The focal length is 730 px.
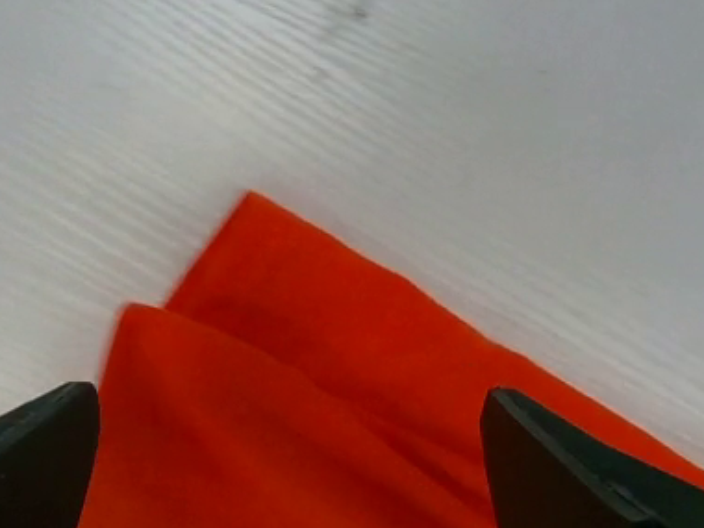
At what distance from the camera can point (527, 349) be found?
0.237m

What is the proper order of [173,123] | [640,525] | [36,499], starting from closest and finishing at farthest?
1. [640,525]
2. [36,499]
3. [173,123]

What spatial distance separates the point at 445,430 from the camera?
9.03 inches

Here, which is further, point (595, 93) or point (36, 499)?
point (595, 93)

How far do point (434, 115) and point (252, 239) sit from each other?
6.8 centimetres

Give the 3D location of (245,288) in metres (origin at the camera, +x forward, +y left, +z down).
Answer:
(0.223, 0.033, 0.008)

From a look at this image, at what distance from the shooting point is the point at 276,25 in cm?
22.2

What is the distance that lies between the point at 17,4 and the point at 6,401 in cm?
12.0

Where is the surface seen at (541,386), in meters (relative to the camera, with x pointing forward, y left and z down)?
(0.236, -0.061, 0.040)

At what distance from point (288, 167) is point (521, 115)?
0.075 metres

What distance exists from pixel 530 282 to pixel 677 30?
0.297ft

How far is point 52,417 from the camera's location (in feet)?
0.399

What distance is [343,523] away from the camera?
227mm

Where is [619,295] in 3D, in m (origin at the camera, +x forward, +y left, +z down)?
(0.239, -0.087, 0.010)

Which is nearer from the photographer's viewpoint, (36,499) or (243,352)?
(36,499)

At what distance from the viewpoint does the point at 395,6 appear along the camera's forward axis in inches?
8.89

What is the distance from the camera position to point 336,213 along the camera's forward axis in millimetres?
227

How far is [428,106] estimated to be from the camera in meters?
0.229

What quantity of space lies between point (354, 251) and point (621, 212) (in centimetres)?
8.7

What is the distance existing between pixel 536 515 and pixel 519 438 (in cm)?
1.4

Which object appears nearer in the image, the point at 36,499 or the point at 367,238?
the point at 36,499

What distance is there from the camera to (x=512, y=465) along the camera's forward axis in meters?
0.126

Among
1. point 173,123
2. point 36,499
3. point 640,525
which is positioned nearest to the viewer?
point 640,525
